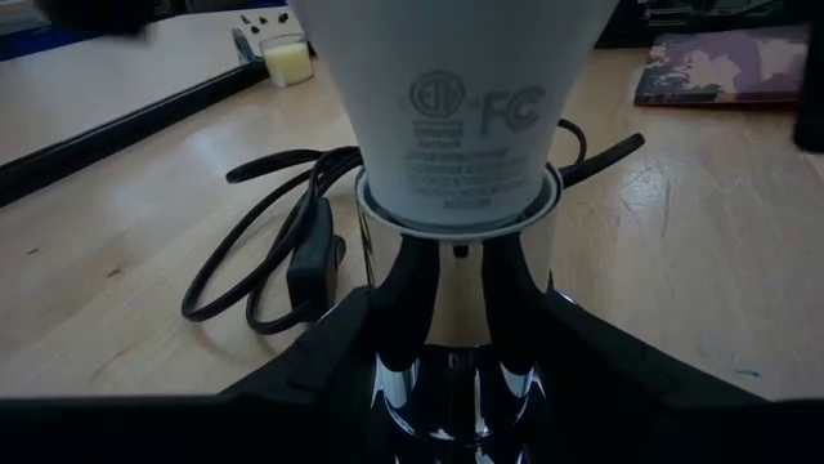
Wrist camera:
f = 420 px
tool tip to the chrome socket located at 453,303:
29 millimeters
